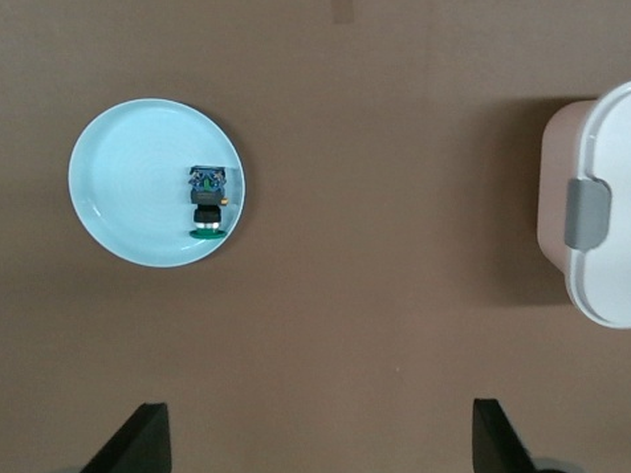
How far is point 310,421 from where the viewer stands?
2.196 feet

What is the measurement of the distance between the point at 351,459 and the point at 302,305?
22.8 centimetres

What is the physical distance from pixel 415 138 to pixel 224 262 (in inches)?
10.35

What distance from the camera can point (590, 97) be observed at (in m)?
0.563

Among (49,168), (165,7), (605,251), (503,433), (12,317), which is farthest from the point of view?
(12,317)

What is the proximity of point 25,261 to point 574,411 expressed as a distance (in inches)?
27.98

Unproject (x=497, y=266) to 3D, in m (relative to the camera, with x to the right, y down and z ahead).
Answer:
(0.224, 0.037, 0.617)

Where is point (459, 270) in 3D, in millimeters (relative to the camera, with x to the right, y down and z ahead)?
(176, 42, 617)

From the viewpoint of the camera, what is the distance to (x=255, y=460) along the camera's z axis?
0.683 meters

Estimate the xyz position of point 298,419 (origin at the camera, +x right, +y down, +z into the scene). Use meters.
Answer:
(-0.020, 0.233, 0.668)

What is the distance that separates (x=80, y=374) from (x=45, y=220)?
0.191m

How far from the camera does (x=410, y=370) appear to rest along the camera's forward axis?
0.652 meters

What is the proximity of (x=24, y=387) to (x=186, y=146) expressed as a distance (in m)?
0.355

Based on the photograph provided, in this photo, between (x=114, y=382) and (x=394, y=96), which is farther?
(x=114, y=382)

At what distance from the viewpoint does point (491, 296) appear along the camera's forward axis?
24.69 inches

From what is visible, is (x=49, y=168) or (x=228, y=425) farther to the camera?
(x=228, y=425)

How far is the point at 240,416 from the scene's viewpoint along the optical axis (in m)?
0.665

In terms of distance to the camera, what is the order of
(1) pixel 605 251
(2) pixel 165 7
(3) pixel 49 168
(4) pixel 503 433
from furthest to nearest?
(3) pixel 49 168, (2) pixel 165 7, (1) pixel 605 251, (4) pixel 503 433

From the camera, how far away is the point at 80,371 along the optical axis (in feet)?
2.113

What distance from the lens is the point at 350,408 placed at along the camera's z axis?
0.665 m

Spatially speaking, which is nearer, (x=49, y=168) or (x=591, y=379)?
(x=49, y=168)

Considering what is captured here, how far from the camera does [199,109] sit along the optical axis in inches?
22.15

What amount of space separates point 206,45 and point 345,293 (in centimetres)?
32.0
